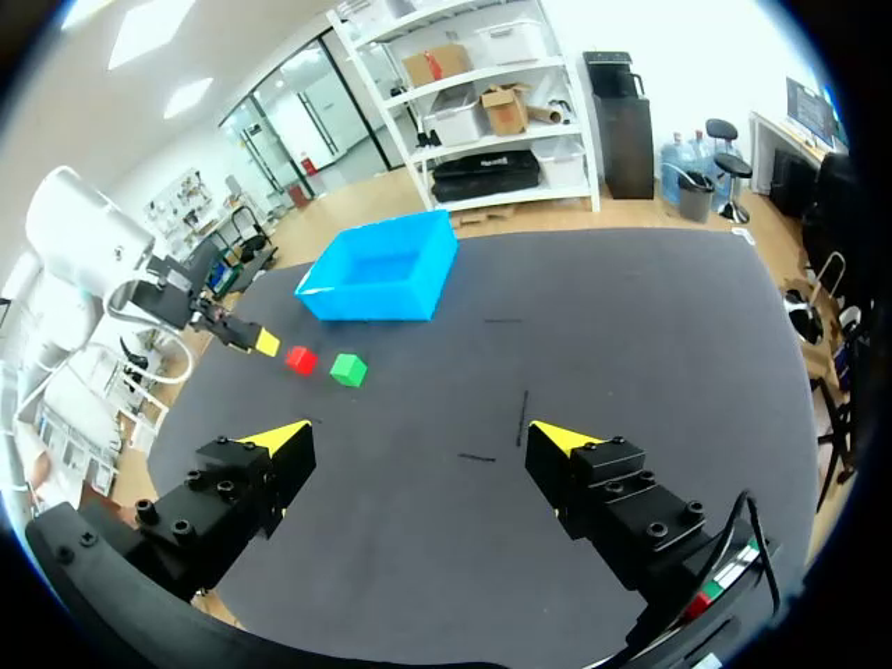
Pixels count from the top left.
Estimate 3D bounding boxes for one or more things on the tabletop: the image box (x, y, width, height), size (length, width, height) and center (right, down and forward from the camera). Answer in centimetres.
green cube: [330, 354, 37, 33], [3.3, 3.2, 2.7], [-12.0, 5.0, 35.8] cm

